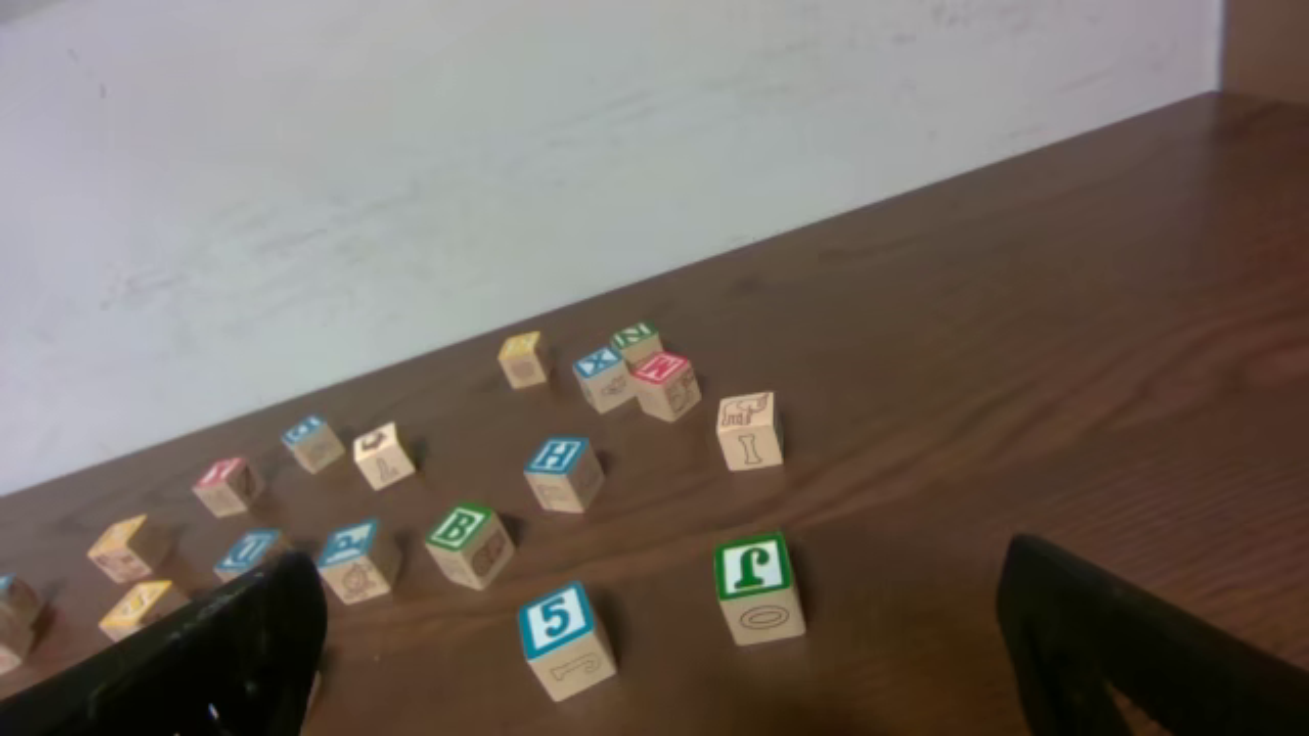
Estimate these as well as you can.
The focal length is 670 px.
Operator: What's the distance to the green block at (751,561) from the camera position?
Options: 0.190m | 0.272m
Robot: 0.272m
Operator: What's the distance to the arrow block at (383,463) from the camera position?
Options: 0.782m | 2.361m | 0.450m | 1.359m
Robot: 0.450m
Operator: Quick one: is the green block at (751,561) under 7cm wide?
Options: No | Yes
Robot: Yes
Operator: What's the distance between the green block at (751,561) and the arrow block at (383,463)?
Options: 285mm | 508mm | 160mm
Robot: 285mm
